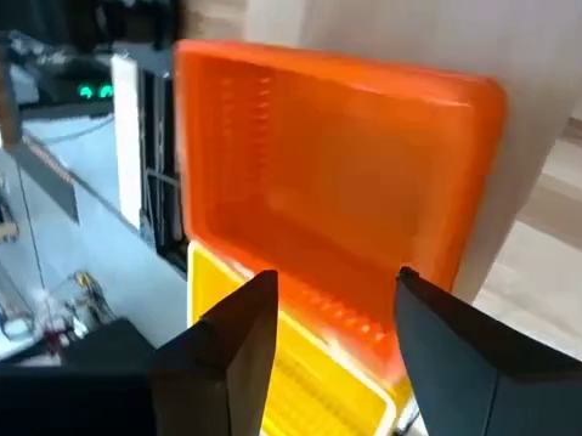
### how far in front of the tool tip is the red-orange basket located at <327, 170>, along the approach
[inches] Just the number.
5.2

